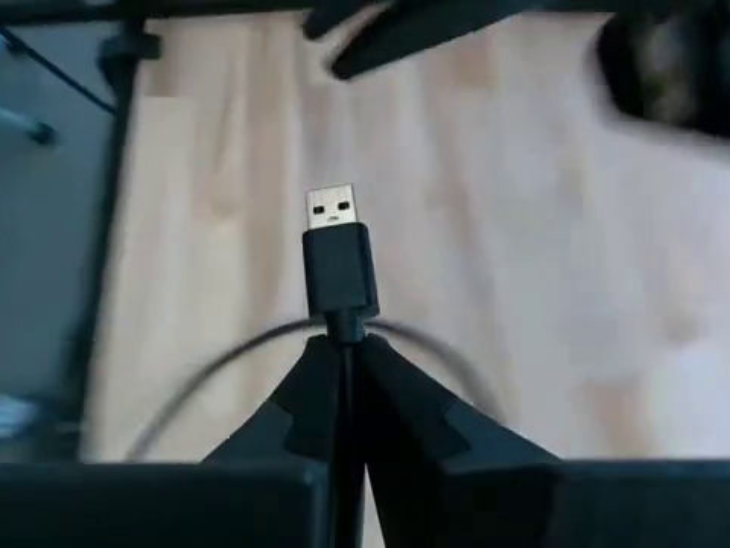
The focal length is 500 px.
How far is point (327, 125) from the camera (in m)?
0.412
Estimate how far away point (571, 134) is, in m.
0.397
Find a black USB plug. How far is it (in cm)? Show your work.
Position in the image: (338, 259)
Endpoints: (305, 270), (371, 261)
Size in pixels = √((371 − 305)² + (270 − 261)²) = 67 px
Actual size ≈ 1.5 cm
Distance = focal length × actual size / size in pixels = 500 × 1.5 / 67 = 11.2 cm
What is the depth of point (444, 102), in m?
0.416
